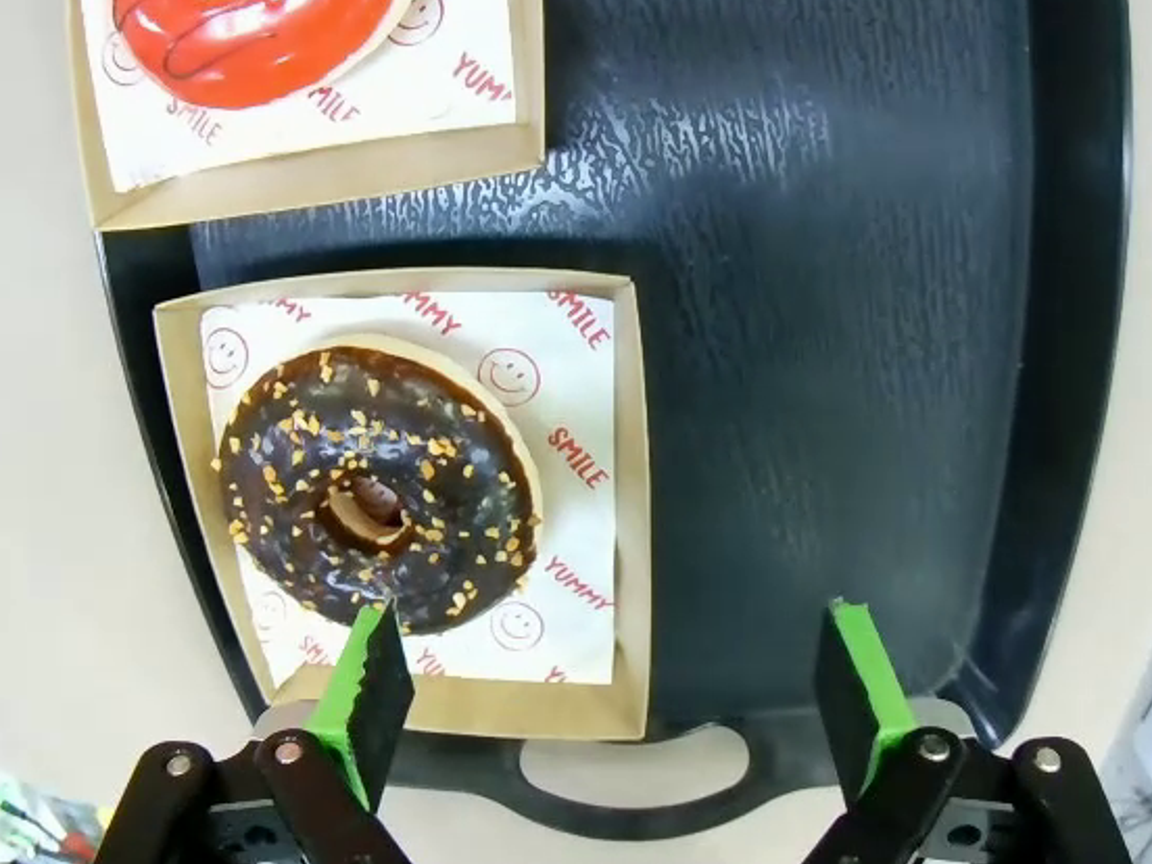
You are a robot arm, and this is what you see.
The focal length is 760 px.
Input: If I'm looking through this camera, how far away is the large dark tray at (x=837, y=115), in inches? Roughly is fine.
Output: 7in
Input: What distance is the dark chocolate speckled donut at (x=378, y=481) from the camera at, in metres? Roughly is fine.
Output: 0.18m
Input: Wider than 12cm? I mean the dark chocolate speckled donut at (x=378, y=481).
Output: no
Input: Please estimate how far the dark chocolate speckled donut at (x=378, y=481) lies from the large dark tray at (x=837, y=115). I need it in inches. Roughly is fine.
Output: 6in
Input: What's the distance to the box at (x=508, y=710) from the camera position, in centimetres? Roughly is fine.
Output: 23cm
